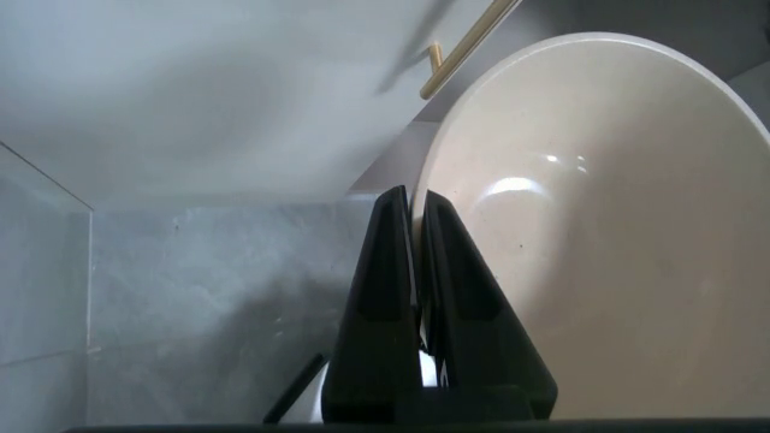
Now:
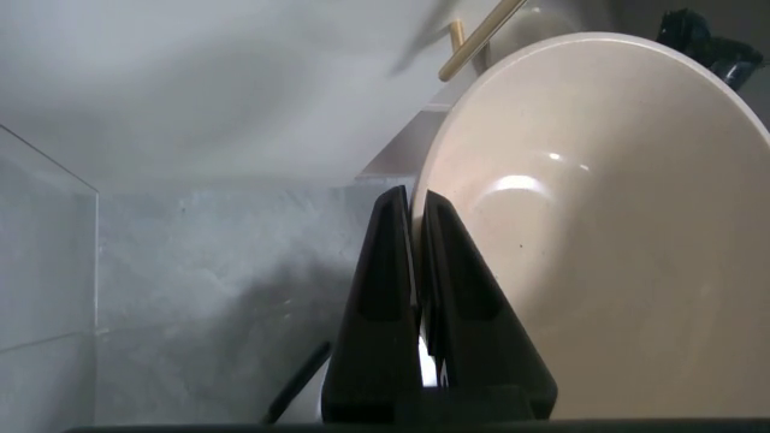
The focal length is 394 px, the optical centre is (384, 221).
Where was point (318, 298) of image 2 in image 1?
[310, 313]
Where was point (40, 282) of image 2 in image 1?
[34, 299]
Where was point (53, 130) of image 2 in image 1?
[53, 149]
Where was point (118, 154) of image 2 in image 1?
[115, 172]
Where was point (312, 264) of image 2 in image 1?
[304, 279]
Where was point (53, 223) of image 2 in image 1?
[48, 241]
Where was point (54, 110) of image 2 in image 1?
[56, 129]
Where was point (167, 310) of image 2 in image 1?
[160, 328]
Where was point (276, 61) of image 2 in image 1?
[268, 82]
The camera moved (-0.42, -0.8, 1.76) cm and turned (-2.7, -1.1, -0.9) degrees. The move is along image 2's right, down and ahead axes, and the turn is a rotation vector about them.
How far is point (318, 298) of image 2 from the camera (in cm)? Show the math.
Same point in image 1: (310, 313)
Lens distortion: small
With the camera's turn undone = (310, 313) rotated by (2.7, 1.1, 0.9) degrees = (317, 292)
Disparity in y = 292 - 298 = -6 px, too small to triangulate
Depth ≈ 79.8 cm
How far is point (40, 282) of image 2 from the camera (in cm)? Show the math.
Same point in image 1: (34, 299)
Lens distortion: small
With the camera's turn undone = (34, 299) rotated by (2.7, 1.1, 0.9) degrees = (49, 273)
Disparity in x = 49 - 40 = 9 px, too small to triangulate
Depth ≈ 49.7 cm
